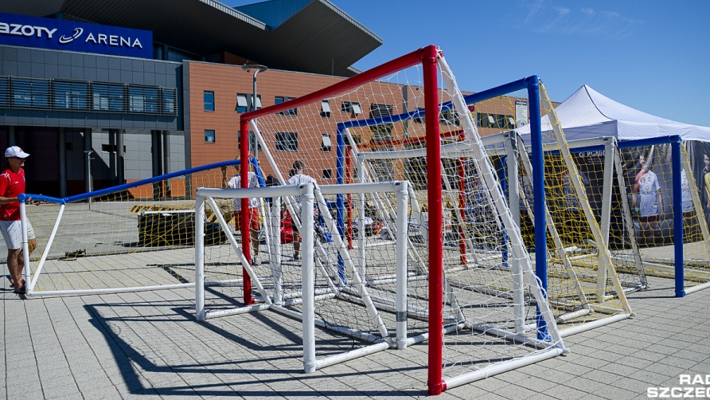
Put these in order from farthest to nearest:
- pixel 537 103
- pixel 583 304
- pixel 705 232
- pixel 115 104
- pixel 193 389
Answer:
pixel 115 104, pixel 705 232, pixel 583 304, pixel 537 103, pixel 193 389

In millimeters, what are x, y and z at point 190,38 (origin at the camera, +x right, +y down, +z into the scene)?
(-13143, -12901, 40341)

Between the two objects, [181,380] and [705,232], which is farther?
[705,232]

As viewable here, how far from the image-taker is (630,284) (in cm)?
675

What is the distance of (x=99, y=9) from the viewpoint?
3501cm

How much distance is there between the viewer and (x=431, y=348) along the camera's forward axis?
340 centimetres

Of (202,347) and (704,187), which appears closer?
(202,347)

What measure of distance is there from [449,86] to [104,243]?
11.7 metres

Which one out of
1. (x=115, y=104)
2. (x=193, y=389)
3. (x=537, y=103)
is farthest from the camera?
(x=115, y=104)

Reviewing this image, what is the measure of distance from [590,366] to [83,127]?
35589 mm

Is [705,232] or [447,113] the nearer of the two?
[447,113]

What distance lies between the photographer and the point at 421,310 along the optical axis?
5.51 meters

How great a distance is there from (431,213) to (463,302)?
2.97 metres

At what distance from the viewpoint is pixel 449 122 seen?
4582 millimetres

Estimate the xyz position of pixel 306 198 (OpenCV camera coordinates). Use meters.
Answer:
(-0.37, -0.01, 3.92)

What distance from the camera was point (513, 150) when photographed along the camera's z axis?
475cm

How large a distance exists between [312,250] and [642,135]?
8909mm

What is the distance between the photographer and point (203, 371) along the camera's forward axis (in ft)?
12.9

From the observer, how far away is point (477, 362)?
3.98 meters

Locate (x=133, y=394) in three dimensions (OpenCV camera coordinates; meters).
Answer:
(-1.52, 1.34, 3.50)

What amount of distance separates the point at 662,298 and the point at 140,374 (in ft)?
18.8

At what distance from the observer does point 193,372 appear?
12.8 ft

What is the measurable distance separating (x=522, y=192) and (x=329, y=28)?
4005 centimetres
